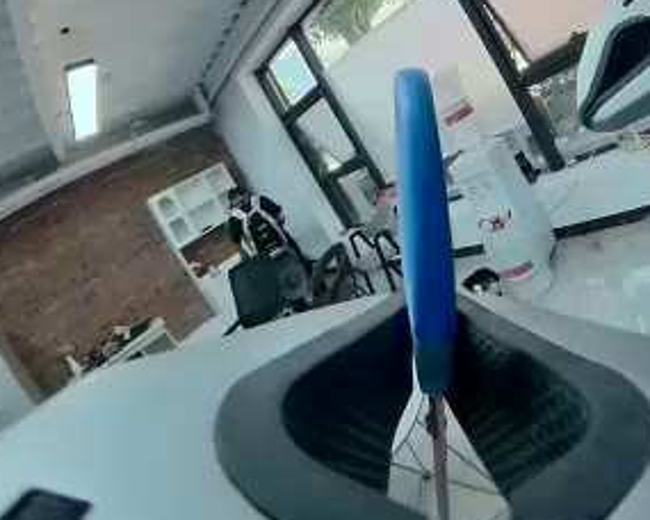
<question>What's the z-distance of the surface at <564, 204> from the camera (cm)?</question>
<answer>217.3 cm, roughly.</answer>
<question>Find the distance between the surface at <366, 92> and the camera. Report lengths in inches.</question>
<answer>Its depth is about 132.0 in.</answer>
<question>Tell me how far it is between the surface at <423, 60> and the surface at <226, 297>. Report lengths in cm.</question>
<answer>Just about 410.5 cm.</answer>
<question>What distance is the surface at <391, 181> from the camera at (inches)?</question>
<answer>153.6 in or so.</answer>
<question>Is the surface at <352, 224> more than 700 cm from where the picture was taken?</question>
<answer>No.</answer>
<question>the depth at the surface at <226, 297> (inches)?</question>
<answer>About 205.7 in.</answer>
